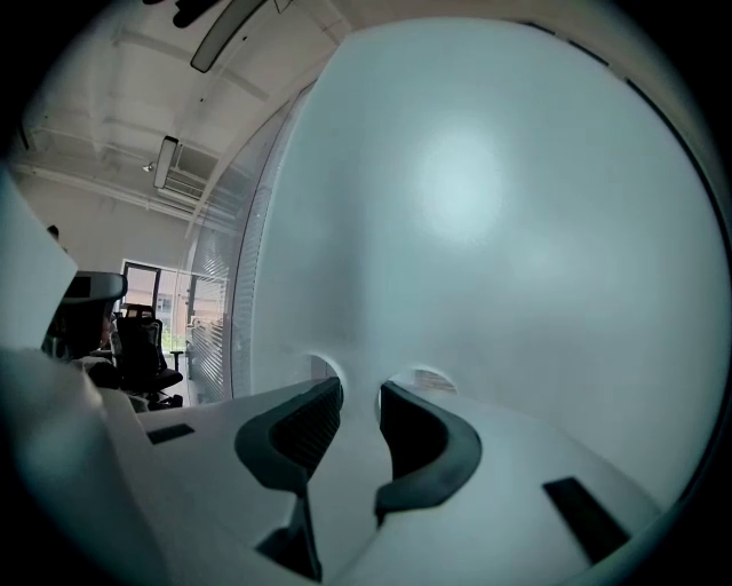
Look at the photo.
How far does the surface at (268, 174) sit from the surface at (269, 176)? Report lengths in cm. 2.4 centimeters.
How far into the scene is the surface at (219, 324), counting from the camera? Report lengths in cm. 52.7 centimeters.
I'd like the distance from the camera to the surface at (240, 245). Report lengths in cm. 51.3 centimeters.
I'd like to know which is nearer the camera: the surface at (268, 174) or the surface at (221, 174). The surface at (268, 174).
From where this photo was taken, how far away is the surface at (235, 315)? Report lengths in cm. 47.7 centimeters.
distance camera the surface at (217, 318)
Report lengths in cm. 53.6 centimeters.
camera to the surface at (269, 176) distance pls
Report lengths in cm. 51.2 centimeters.
